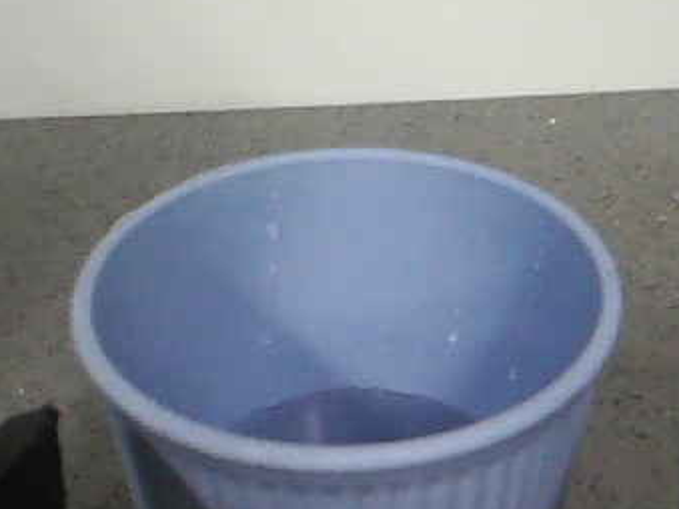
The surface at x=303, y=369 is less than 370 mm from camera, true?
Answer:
yes
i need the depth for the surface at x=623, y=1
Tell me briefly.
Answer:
Approximately 449 mm.
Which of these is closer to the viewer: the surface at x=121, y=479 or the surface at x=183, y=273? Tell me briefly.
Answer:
The surface at x=183, y=273, it seems.
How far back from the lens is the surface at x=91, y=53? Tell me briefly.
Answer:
Around 440 mm.
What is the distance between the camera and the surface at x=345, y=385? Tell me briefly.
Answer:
Looks like 205 mm.
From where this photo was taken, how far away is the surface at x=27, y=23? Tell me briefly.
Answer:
Looks like 431 mm.
